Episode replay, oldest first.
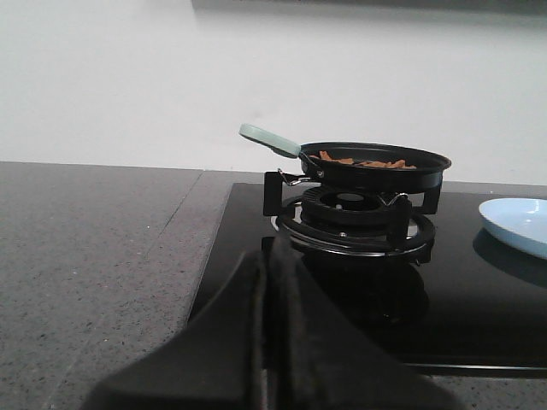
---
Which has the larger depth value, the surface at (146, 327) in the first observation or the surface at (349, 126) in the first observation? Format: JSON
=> {"value": "surface at (349, 126) in the first observation"}
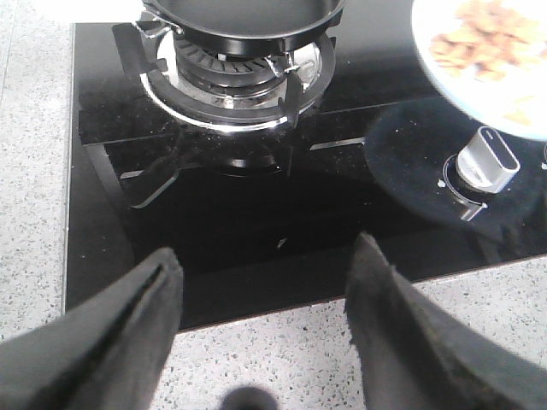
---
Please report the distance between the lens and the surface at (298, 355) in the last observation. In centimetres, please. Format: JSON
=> {"value_cm": 26.2}
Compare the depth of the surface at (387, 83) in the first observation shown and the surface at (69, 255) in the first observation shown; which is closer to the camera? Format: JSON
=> {"value": "surface at (69, 255) in the first observation shown"}
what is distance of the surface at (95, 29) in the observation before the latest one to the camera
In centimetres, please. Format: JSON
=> {"value_cm": 67.5}
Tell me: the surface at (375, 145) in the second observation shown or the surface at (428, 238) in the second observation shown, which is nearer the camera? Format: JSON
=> {"value": "surface at (428, 238) in the second observation shown"}
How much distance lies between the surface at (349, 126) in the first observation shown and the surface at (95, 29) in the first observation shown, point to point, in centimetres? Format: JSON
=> {"value_cm": 44.5}
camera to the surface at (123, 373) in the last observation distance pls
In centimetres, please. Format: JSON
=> {"value_cm": 8.0}
